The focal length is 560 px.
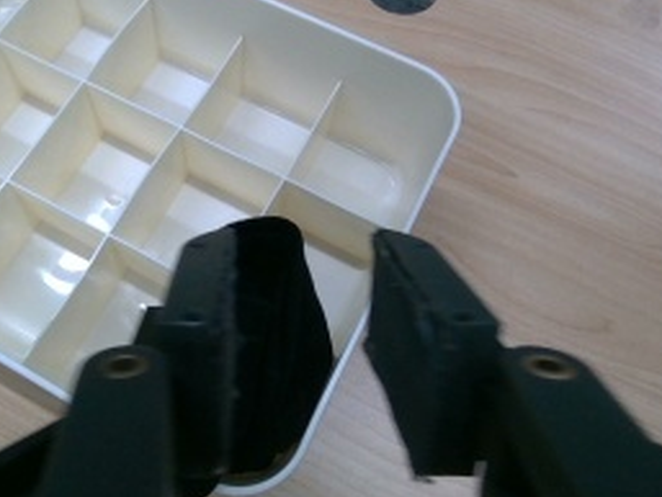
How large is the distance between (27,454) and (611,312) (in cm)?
30.7

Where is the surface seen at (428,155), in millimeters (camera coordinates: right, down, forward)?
(46, -45, 279)

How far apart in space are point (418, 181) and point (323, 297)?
0.08 meters

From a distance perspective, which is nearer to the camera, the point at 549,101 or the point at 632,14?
the point at 549,101

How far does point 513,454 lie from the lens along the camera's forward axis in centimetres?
6.7

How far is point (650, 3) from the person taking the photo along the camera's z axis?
0.39m

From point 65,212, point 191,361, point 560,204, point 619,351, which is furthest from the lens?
point 560,204

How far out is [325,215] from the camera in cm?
27.3

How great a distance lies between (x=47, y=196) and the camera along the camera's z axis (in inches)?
11.01

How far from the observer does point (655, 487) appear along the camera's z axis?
0.06 m

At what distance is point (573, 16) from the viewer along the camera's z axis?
0.38m

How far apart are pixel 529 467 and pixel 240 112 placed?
0.29m

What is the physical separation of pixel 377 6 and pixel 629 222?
0.20 metres

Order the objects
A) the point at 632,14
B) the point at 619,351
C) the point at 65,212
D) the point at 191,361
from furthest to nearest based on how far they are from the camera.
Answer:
the point at 632,14, the point at 619,351, the point at 65,212, the point at 191,361

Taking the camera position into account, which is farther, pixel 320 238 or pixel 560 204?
pixel 560 204

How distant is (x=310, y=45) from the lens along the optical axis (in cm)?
27.2

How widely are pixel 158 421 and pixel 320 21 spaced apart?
0.24 metres

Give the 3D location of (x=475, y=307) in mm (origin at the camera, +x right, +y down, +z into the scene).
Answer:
(19, 8, 78)

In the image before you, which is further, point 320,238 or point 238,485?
point 320,238

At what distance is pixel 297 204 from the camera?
0.28 meters

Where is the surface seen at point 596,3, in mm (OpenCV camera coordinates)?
(171, -160, 386)

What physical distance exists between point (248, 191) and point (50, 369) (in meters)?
0.13

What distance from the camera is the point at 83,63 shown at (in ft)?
1.05
